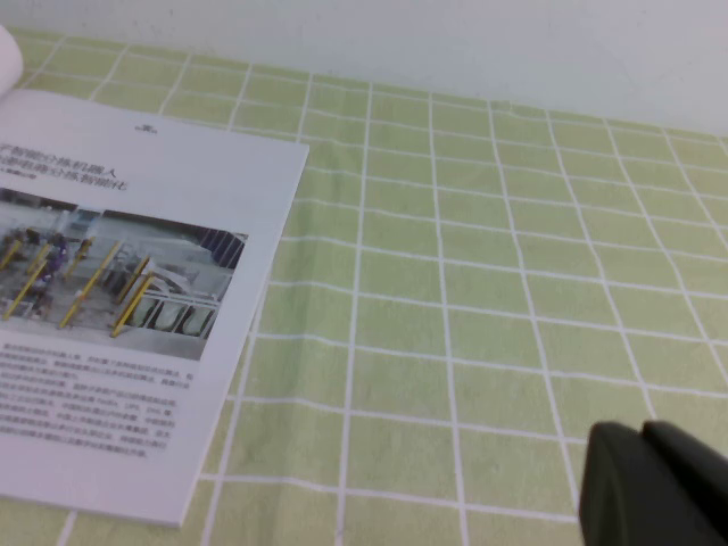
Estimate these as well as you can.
measured distance the surface at (403, 302) to the surface at (512, 181)	15.9 cm
the surface at (321, 179) z-depth	43.7 cm
the surface at (197, 382) distance to camera	29.7 cm
the surface at (403, 302) camera distance	35.9 cm
the surface at (36, 521) camera distance	24.2 cm
nearer to lens (the surface at (512, 181) / the surface at (407, 382))	The surface at (407, 382)
camera range to the surface at (677, 494)	9.0 cm
the surface at (36, 521) to the surface at (407, 382) dist	15.8 cm
